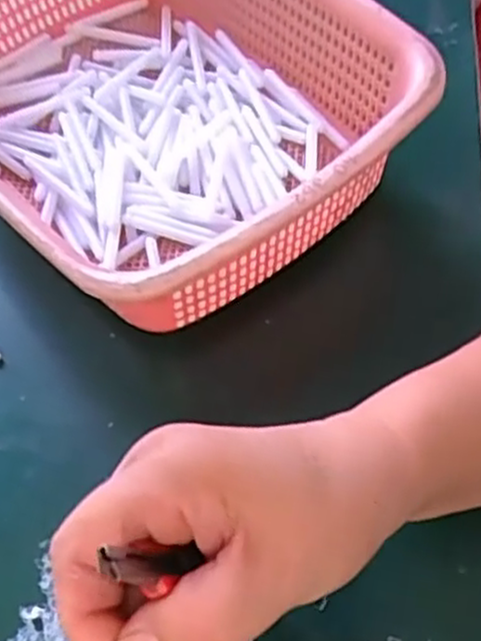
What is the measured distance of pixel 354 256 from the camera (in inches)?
16.97

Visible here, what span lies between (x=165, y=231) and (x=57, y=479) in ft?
0.486

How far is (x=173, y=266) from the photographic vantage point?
0.329 m

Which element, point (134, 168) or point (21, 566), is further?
point (134, 168)

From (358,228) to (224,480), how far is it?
0.247 metres

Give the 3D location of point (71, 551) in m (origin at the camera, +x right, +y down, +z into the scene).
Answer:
(-0.049, 0.067, 0.207)

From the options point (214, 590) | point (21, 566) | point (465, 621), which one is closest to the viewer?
point (214, 590)

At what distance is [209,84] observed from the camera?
0.484 m

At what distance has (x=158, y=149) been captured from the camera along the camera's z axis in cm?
45.6

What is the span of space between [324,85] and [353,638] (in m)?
0.312

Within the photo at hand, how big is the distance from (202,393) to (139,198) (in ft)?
0.381

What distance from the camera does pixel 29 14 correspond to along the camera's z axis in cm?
51.5

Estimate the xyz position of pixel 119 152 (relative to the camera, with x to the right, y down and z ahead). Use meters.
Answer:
(-0.069, -0.092, 0.451)

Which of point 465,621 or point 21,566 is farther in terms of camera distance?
point 21,566

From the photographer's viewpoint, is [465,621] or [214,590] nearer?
[214,590]

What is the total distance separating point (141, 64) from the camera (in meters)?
0.497

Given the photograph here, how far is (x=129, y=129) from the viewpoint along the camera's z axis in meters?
0.455

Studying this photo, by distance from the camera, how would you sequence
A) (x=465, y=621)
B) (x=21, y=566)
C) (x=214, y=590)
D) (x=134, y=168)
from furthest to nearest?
(x=134, y=168) > (x=21, y=566) > (x=465, y=621) > (x=214, y=590)

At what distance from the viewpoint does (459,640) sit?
298 millimetres

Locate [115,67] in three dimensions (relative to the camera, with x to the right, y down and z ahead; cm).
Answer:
(-7.7, -15.1, 49.7)

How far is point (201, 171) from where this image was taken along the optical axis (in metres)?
0.446

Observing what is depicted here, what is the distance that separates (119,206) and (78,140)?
0.188 feet

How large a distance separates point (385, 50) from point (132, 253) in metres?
0.167
